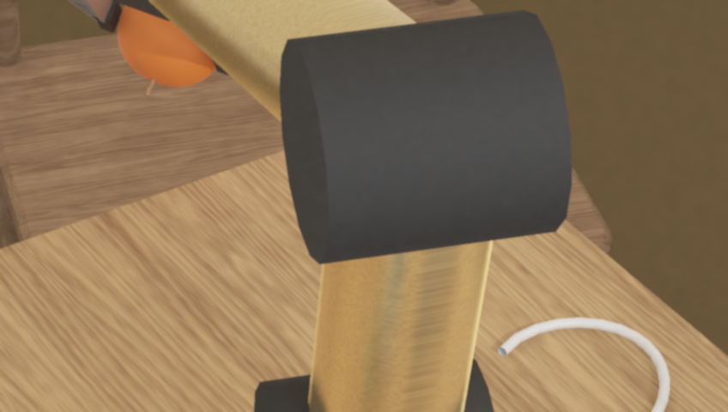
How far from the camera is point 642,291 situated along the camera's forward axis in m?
1.699

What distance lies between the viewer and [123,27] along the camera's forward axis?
1.743m

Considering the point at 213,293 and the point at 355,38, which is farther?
the point at 213,293

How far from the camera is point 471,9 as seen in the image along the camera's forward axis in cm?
266.4

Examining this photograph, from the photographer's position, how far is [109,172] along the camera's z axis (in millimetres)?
2459

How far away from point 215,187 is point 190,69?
78 millimetres

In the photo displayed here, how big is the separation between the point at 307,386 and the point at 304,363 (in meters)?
0.356

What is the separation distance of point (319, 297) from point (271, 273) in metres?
0.491

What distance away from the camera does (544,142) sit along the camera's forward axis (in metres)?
1.107

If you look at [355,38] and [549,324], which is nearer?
[355,38]

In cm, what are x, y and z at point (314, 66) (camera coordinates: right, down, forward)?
(-1.8, -5.0, 110.4)

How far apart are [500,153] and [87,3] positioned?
2.079 ft

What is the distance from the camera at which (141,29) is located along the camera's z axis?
5.683 feet

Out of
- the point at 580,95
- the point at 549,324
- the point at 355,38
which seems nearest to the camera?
the point at 355,38

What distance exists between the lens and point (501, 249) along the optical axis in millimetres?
1731

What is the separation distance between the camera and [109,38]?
8.610 feet

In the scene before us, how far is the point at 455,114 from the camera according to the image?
1102 millimetres

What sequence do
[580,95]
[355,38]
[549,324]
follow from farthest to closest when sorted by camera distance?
[580,95]
[549,324]
[355,38]

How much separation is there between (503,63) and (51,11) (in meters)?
2.470

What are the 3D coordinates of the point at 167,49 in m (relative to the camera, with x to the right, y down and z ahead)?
(-0.109, -0.087, 1.730)

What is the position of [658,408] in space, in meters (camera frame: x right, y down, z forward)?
(0.152, 0.105, 1.606)

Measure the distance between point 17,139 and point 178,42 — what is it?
0.789 metres
